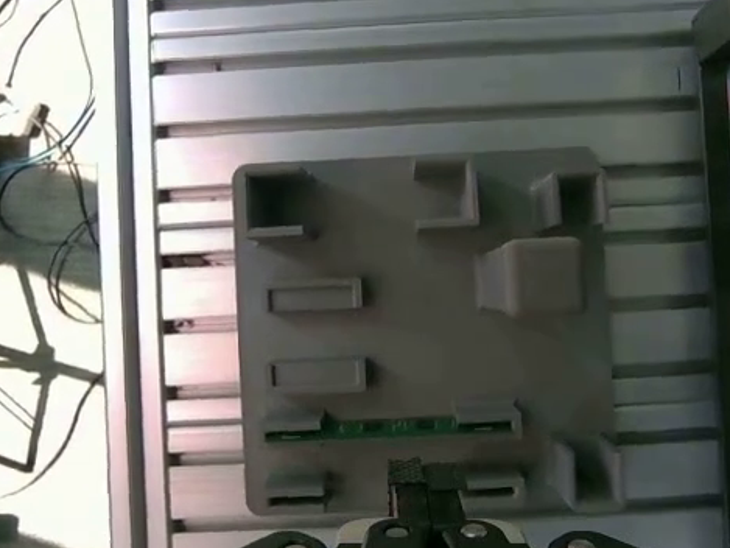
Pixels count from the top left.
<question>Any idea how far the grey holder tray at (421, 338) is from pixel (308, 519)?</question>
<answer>about 12.4 centimetres</answer>
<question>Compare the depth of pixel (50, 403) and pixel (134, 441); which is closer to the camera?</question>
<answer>pixel (134, 441)</answer>
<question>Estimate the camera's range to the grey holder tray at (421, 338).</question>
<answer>about 36.2 centimetres</answer>
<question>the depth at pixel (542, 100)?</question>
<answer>about 36.5 centimetres</answer>
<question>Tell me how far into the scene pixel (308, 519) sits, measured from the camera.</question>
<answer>about 36.5 centimetres</answer>
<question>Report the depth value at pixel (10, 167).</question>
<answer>about 124.5 centimetres</answer>
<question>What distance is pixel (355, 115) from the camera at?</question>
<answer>about 37.2 centimetres</answer>
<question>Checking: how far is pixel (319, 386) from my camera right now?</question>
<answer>about 35.4 centimetres</answer>
